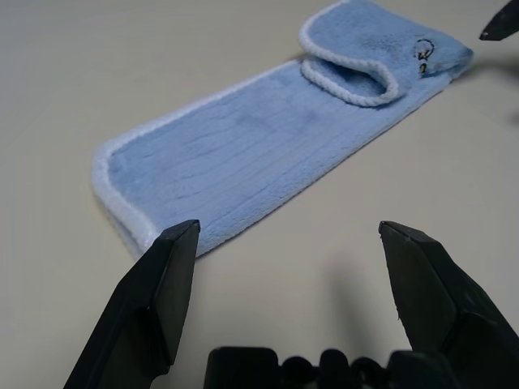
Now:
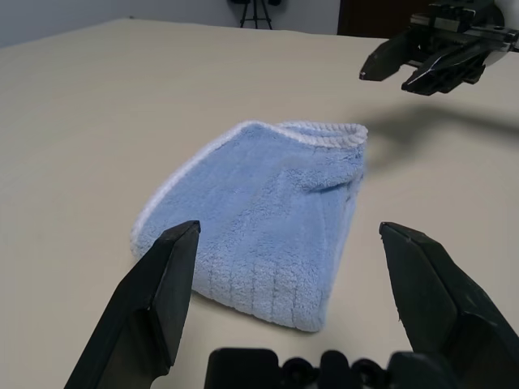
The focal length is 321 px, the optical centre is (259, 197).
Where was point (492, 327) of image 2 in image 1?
on the gripper
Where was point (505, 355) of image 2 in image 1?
on the gripper
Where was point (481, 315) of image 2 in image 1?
on the gripper
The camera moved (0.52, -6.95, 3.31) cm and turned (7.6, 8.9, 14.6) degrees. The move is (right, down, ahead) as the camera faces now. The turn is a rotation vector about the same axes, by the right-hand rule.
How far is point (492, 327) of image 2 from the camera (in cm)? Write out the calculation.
Match in image 1: it moves with the camera, so can't triangulate
Depth ≈ 6.8 cm
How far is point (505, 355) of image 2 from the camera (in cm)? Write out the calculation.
Match in image 1: it moves with the camera, so can't triangulate
Depth ≈ 6.4 cm
